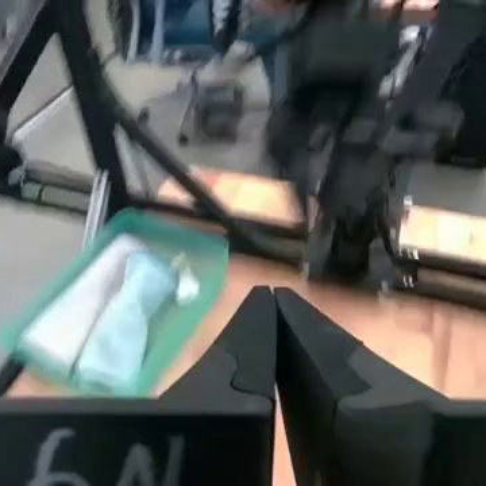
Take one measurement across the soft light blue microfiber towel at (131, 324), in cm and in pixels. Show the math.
Actual size ≈ 6.1 cm
Endpoints: (103, 312), (148, 331)
Size in pixels = √((148 - 103)² + (331 - 312)²) = 49 px
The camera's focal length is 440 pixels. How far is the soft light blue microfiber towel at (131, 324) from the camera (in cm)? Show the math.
Distance = focal length · actual size / size in pixels = 440 · 6.1 / 49 = 54.8 cm
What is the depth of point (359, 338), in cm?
55.7
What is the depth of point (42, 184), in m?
0.821
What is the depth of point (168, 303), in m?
0.583
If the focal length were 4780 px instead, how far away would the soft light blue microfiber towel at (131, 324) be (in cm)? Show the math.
Distance = focal length · actual size / size in pixels = 4780 · 6.1 / 49 = 595.1 cm
